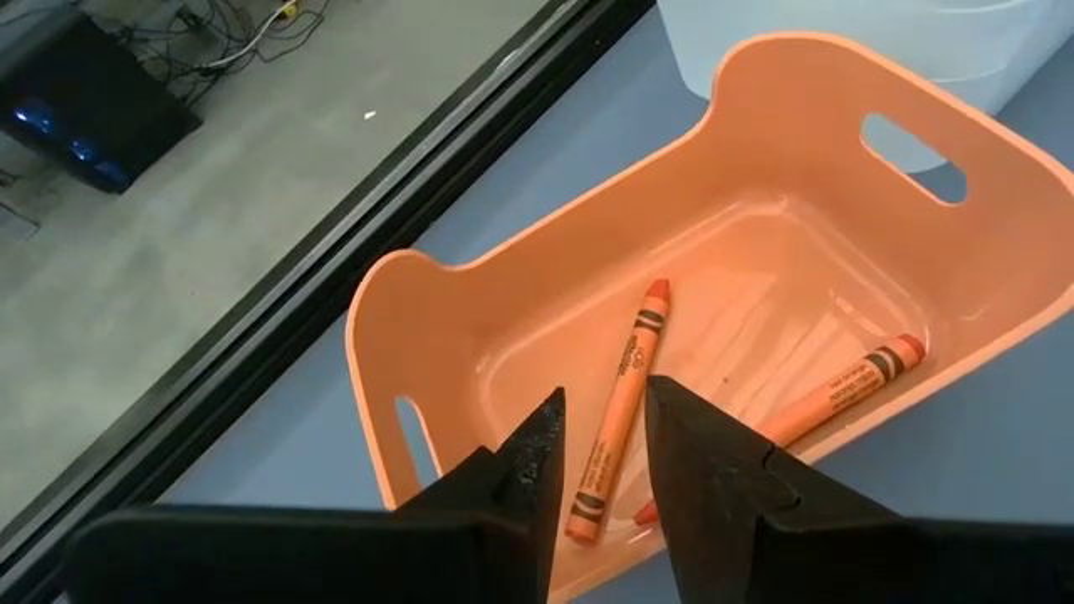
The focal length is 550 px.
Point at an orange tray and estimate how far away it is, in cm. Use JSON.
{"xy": [505, 302], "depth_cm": 18.7}
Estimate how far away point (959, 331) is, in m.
0.14
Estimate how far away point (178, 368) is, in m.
0.24
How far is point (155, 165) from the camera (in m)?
2.13
